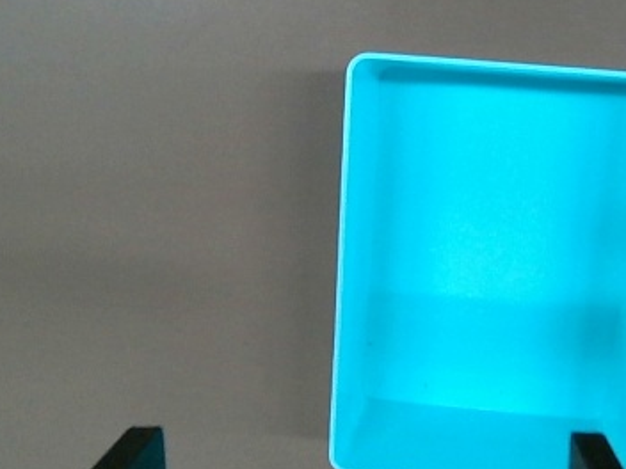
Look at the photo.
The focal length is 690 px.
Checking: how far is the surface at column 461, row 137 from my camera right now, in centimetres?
52.3 cm
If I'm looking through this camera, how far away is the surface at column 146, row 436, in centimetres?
15.1 cm
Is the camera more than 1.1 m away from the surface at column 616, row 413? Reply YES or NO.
NO
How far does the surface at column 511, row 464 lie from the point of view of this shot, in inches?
20.4 in
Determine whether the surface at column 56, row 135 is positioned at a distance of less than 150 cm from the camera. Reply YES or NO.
YES
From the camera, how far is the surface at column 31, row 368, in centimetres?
65.8 cm
